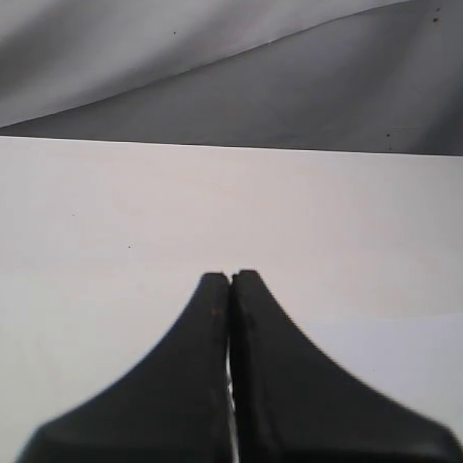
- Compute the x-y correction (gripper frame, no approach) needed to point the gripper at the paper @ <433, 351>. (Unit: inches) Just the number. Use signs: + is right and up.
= (7.0, -8.4)
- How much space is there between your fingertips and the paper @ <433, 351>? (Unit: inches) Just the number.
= 15.2
